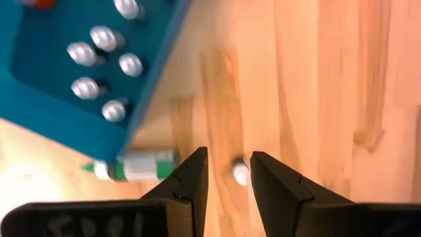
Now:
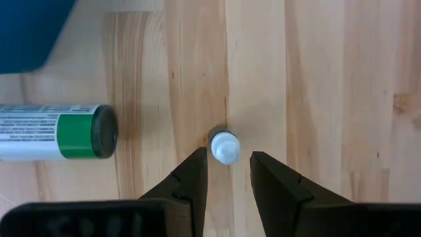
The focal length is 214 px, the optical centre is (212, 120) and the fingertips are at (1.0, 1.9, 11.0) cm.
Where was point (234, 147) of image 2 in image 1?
[247, 173]
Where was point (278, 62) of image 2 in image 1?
[274, 118]
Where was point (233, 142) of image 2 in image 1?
[246, 170]
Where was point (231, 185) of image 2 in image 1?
[247, 202]
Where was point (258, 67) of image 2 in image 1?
[261, 121]
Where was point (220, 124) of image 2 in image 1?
[237, 157]
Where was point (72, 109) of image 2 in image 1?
[159, 154]
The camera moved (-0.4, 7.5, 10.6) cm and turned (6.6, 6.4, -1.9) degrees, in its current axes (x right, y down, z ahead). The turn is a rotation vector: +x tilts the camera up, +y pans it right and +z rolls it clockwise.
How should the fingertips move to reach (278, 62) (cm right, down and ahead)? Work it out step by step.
Match in image 1: (274, 118)
Lens distortion: small
Corrected for the turn = (274, 118) rotated by (-6.6, -6.4, 1.9) degrees = (249, 144)
Parallax in y = 144 - 62 = 82 px
Pixels from centre = 144 - 120 = 24 px
Depth = (focal length * move down - pixels from centre * move ahead) / parallax = (214 * 7.5 - 24 * 10.6) / 82 = (1605 - 254.4) / 82 = 1350.6 / 82 = 16.5 cm
Right of the camera = (x - centre x) * depth / focal length = (278 - 212) * 16.5 / 214 = 5.1 cm
Down from the camera = (y - centre y) * depth / focal length = (62 - 120) * 16.5 / 214 = -4.5 cm
Offset = (right, down, depth) - fingertips = (5.1, -4.5, 16.5) - (1.0, 1.9, 11.0) = (4.1, -6.4, 5.5) cm
Between the fingers? no
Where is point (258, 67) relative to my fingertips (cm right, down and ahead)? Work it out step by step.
Match in image 1: (261, 121)
Lens distortion: small
Corrected for the turn = (261, 121) rotated by (-6.6, -6.4, 1.9) degrees = (236, 147)
Parallax in y = 147 - 67 = 80 px
Pixels from centre = 147 - 120 = 27 px
Depth = (focal length * move down - pixels from centre * move ahead) / parallax = (214 * 7.5 - 27 * 10.6) / 80 = (1605 - 286.2) / 80 = 1318.8 / 80 = 16.5 cm
Right of the camera = (x - centre x) * depth / focal length = (258 - 212) * 16.5 / 214 = 3.5 cm
Down from the camera = (y - centre y) * depth / focal length = (67 - 120) * 16.5 / 214 = -4.1 cm
Offset = (right, down, depth) - fingertips = (3.5, -4.1, 16.5) - (1.0, 1.9, 11.0) = (2.5, -6.0, 5.5) cm
Between the fingers? no
